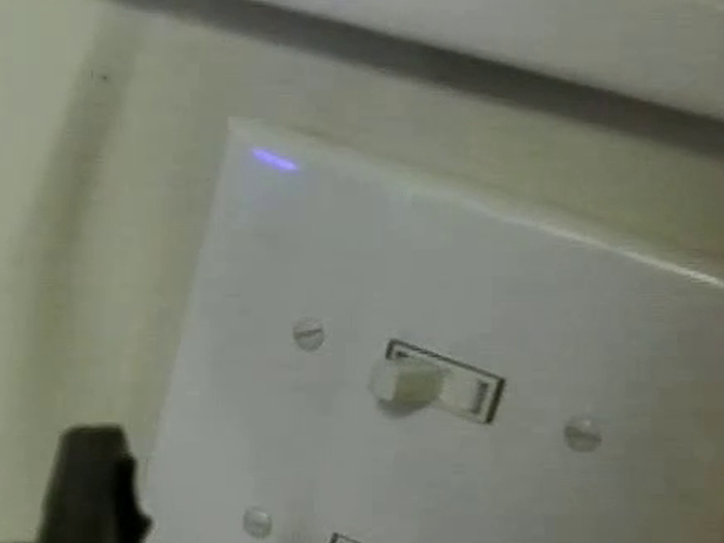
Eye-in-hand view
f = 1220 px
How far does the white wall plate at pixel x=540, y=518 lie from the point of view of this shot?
0.250 m
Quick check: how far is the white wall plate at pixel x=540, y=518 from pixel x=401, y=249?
0.062 m
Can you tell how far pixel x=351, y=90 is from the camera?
0.258 m
